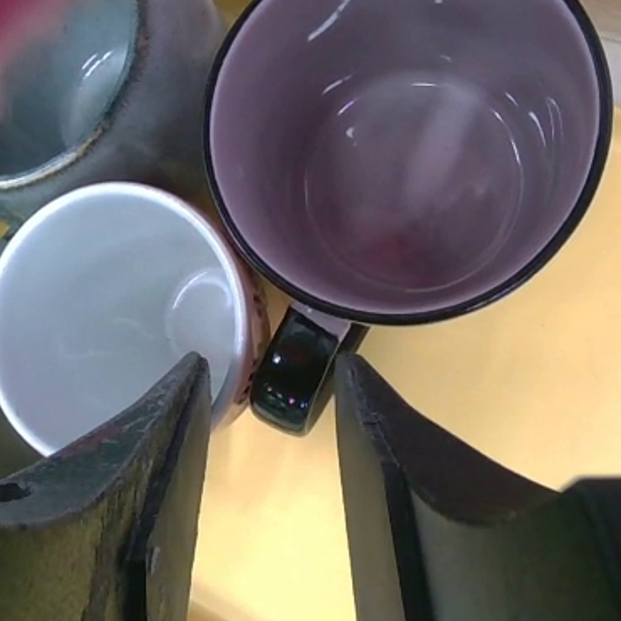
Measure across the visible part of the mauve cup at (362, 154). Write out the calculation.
Physical size: about 8.8 cm
Opposite edges: (236, 241), (580, 6)
Apparent size = sqrt((580 - 236)^2 + (241 - 6)^2) = 417 px
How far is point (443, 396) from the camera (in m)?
0.221
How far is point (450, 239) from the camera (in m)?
0.217
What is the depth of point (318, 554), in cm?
22.7
